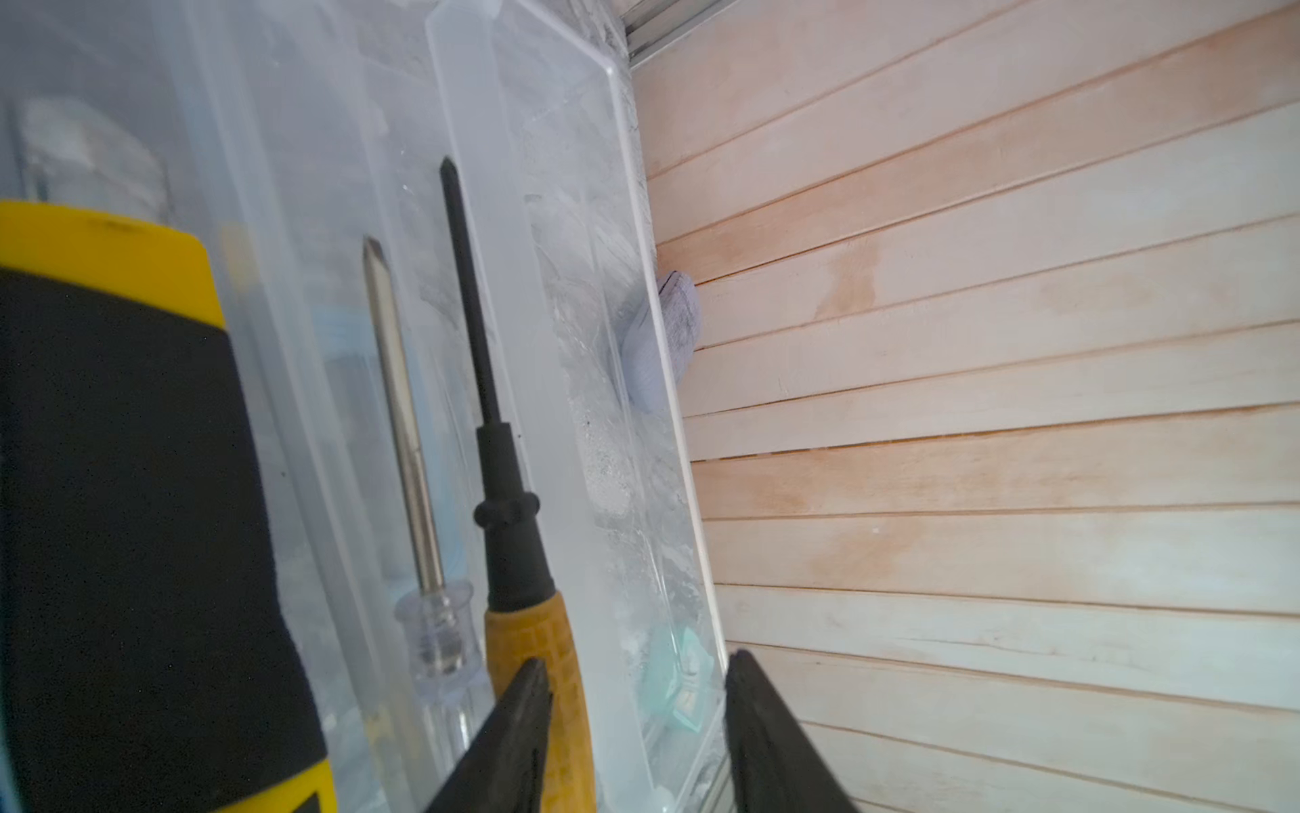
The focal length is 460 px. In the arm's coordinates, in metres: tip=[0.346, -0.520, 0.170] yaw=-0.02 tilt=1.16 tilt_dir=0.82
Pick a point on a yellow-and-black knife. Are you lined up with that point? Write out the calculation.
Yellow-and-black knife: pixel (119, 493)
Spot straight below the gripper: (475, 659)
Error right in the picture ~ -0.070 m
Error up in the picture ~ 0.034 m
Picture right, in the arm's axes = (cos(yaw), sin(yaw)) = (cos(-0.02), sin(-0.02)) = (1.000, -0.020)
Picture up, in the arm's axes = (-sin(yaw), cos(yaw)) = (0.020, 1.000)
Move = error right * picture right + error up * picture up = -0.070 * (1.000, -0.020) + 0.034 * (0.020, 1.000) = (-0.069, 0.035) m
Goal = tip + move = (0.346, -0.520) + (-0.069, 0.035) = (0.277, -0.485) m
Length of the move = sqrt((-0.069)**2 + 0.035**2) = 0.077 m
Lined up (within 0.02 m)? 0.077 >= 0.02, so no
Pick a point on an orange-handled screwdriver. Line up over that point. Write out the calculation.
Orange-handled screwdriver: pixel (510, 549)
Spot straight below the gripper: (475, 659)
Error right in the picture ~ -0.008 m (as if seen from straight overhead; perspective puts the point's pixel right of the landing spot)
Error up in the picture ~ 0.026 m
Picture right, in the arm's axes = (cos(yaw), sin(yaw)) = (cos(-0.02), sin(-0.02)) = (1.000, -0.020)
Picture up, in the arm's axes = (-sin(yaw), cos(yaw)) = (0.020, 1.000)
Move = error right * picture right + error up * picture up = -0.008 * (1.000, -0.020) + 0.026 * (0.020, 1.000) = (-0.007, 0.026) m
Goal = tip + move = (0.346, -0.520) + (-0.007, 0.026) = (0.339, -0.494) m
Length of the move = sqrt((-0.007)**2 + 0.026**2) = 0.027 m
Lined up already (within 0.02 m)? 0.027 >= 0.02, so no
